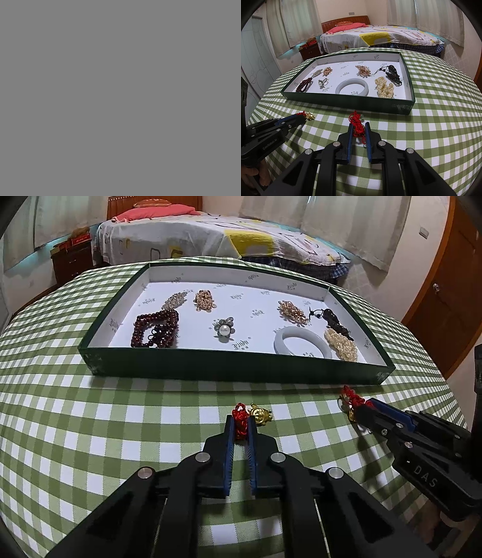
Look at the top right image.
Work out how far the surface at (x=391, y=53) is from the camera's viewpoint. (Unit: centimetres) The depth is 24.8 cm.
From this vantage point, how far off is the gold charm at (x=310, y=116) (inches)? It's 6.3 in away.
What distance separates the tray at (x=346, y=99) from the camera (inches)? 5.7 in or so.
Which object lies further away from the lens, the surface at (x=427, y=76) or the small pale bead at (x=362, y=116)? The surface at (x=427, y=76) is more distant.
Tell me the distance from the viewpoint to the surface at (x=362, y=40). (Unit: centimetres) Its depth is about 43.8 cm.
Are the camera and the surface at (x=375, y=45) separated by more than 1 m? No
